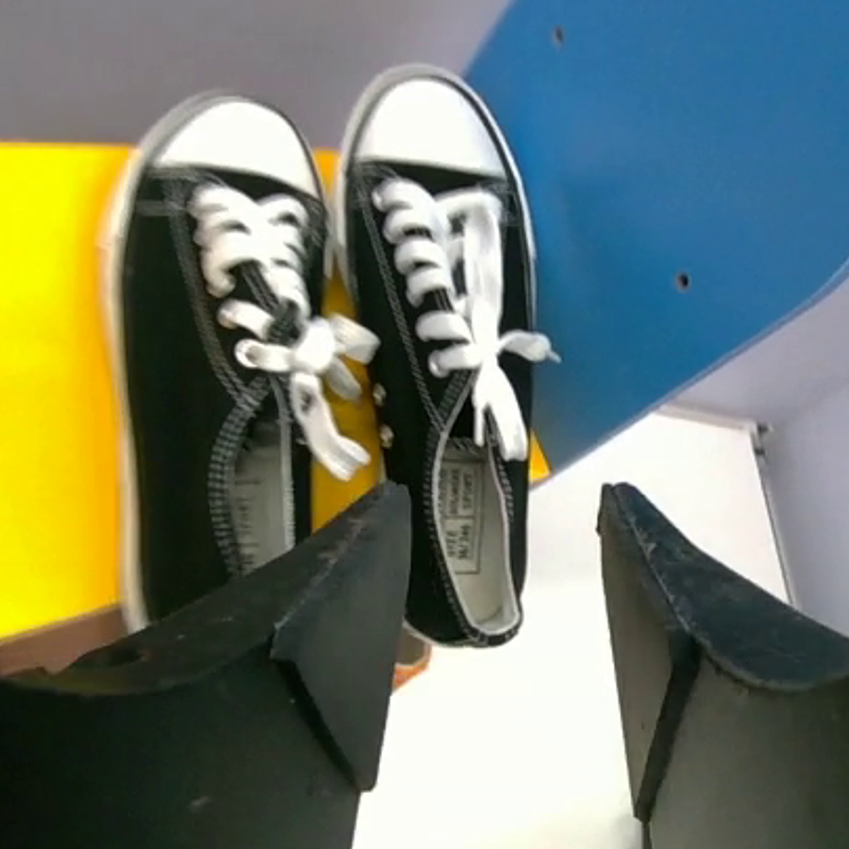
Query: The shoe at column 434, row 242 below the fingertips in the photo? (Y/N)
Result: N
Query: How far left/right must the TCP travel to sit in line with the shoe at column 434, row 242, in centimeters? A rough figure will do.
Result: 3 left
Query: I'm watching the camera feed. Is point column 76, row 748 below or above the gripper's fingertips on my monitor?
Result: below
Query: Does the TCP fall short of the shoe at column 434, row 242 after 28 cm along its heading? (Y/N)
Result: N
